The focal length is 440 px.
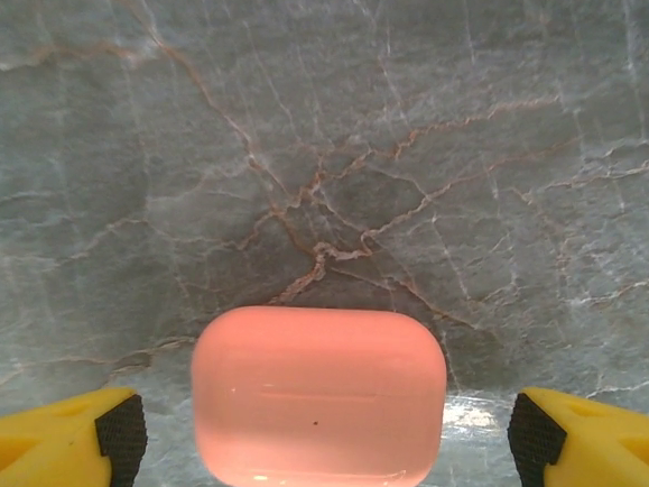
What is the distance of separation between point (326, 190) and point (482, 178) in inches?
1.53

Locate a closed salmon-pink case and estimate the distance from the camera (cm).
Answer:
(318, 401), 10.0 cm

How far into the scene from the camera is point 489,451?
0.388ft

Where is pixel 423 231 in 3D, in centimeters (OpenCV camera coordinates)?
(2.5, -0.3, 11.1)

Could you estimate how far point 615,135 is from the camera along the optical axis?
10.6 centimetres

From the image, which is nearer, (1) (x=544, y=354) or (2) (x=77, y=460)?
(2) (x=77, y=460)

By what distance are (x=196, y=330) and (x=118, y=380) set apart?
0.088ft

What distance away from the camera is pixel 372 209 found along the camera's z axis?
0.110 meters

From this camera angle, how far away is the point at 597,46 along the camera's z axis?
10.3cm

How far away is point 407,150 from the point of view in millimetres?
108

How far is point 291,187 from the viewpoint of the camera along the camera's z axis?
0.110 meters

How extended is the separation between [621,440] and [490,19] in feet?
0.300

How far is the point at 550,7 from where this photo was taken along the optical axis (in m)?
0.102

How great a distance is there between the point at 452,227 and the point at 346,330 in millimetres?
37

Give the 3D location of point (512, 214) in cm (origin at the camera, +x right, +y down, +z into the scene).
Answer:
(4.7, -0.7, 10.9)

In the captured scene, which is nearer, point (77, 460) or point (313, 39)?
point (77, 460)

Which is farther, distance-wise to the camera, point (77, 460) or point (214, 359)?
point (214, 359)

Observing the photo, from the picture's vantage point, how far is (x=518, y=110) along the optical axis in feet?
0.348
